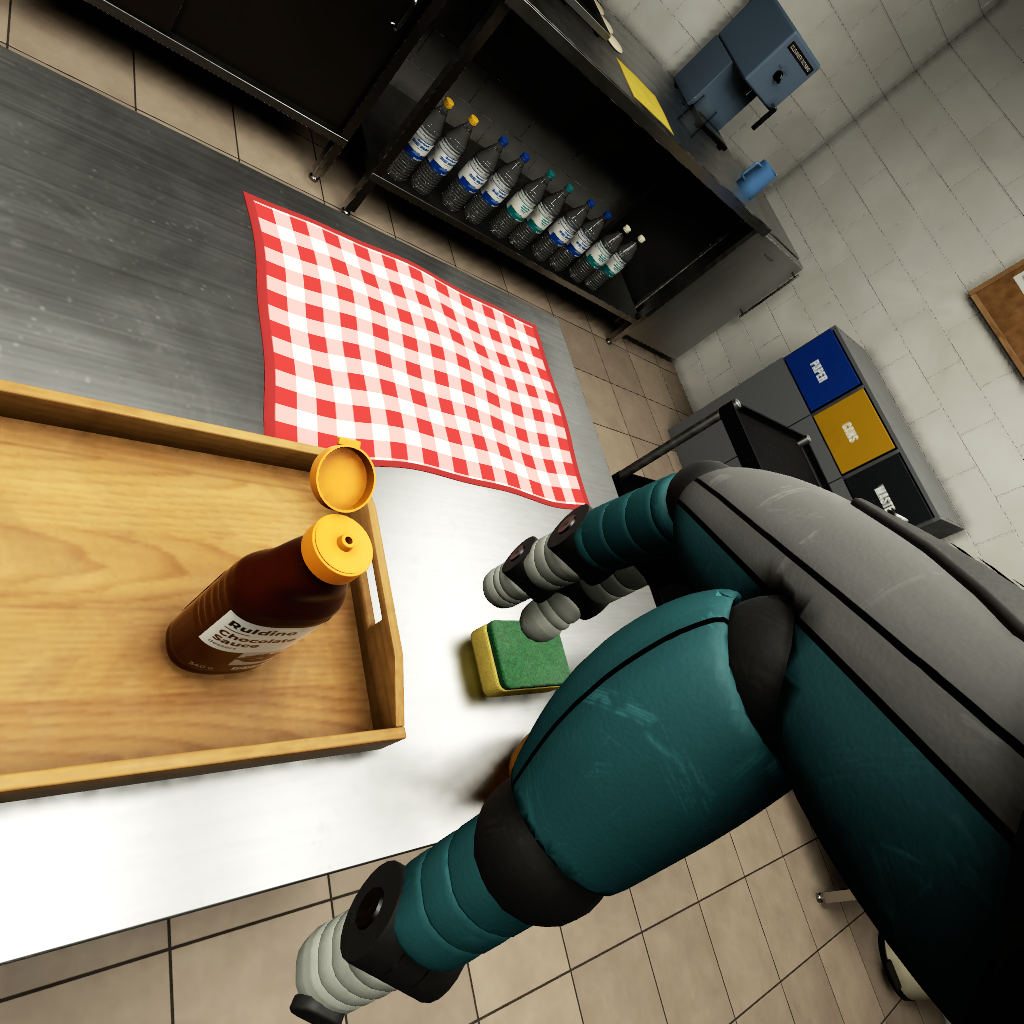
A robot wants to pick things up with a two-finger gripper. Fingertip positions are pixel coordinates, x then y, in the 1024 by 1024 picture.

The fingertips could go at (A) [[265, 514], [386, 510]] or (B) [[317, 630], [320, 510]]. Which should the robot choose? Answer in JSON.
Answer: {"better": "A", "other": "finger_hits_object"}

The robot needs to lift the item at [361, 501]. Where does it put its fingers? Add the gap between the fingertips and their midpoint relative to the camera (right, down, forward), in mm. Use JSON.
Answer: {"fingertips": [[276, 466], [349, 602]], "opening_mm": 89, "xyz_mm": [-113, 12, 391]}

